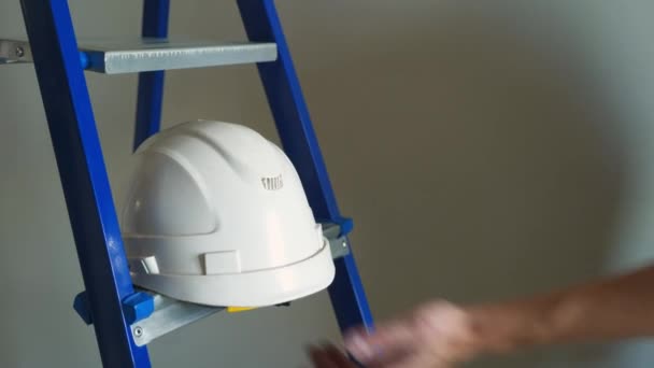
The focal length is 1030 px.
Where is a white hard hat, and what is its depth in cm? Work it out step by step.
Location: (222, 220)
Edge pixels: (138, 166), (327, 284)
Size in the image = sqrt((327 - 138)**2 + (284 - 166)**2) = 223 px
Physical size ~ 26.0 cm
Distance = focal length * physical size / size in the image = 1030 * 26.0 / 223 = 120.1 cm
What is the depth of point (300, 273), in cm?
121.8
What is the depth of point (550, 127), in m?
1.560
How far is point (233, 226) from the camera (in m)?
1.186
